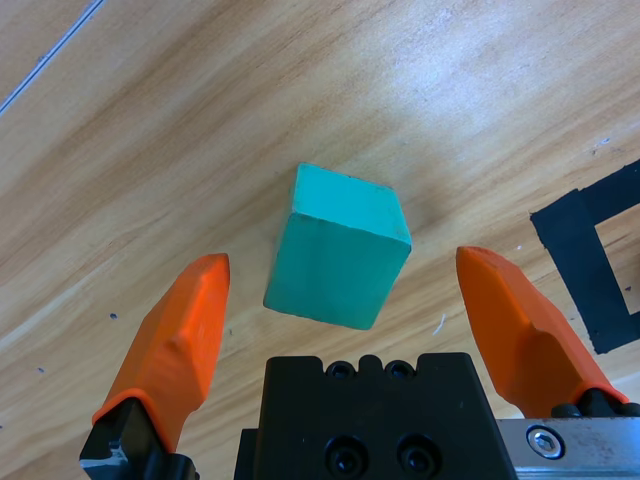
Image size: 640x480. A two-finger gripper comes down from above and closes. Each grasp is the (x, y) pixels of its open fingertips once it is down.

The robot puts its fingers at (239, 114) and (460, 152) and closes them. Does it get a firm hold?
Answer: No

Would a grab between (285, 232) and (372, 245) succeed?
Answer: No

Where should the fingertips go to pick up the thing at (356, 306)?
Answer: [[251, 197], [415, 242]]

